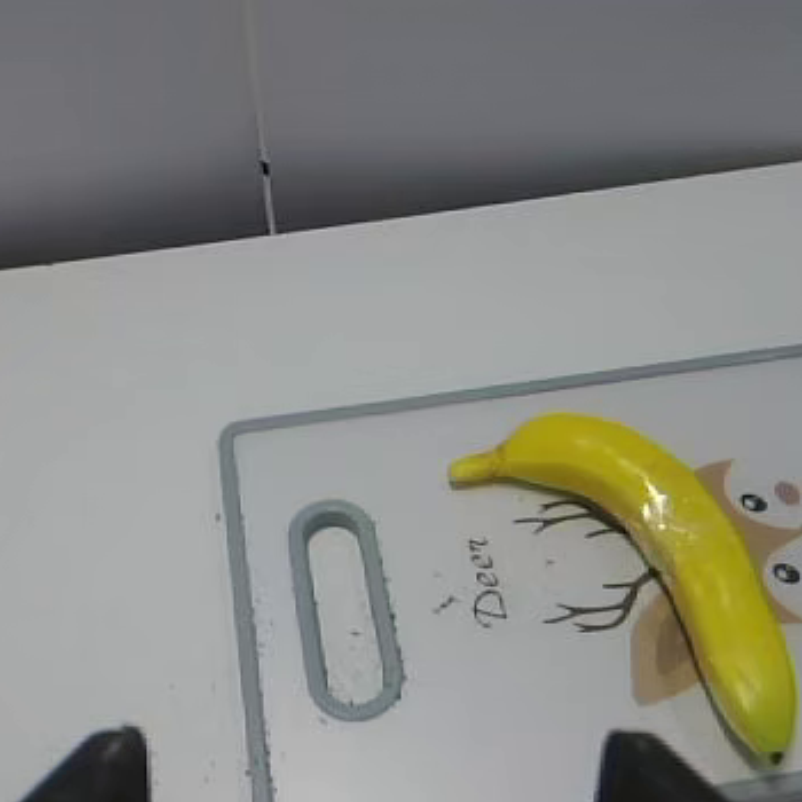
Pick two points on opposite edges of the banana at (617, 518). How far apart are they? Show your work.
Actual span ≈ 16.1 cm
Opposite edges: (518, 428), (794, 677)
Span in the image = √((794 − 518)² + (677 − 428)²) = 372 px
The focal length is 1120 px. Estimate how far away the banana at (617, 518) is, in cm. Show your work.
Distance = focal length × actual span ÷ span in the image = 1120 × 16.1 ÷ 372 = 48.5 cm
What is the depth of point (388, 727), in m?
0.461
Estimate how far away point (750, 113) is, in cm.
64.7
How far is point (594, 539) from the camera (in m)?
0.505
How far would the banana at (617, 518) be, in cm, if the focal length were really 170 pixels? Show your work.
Distance = focal length × actual span ÷ span in the image = 170 × 16.1 ÷ 372 = 7.4 cm
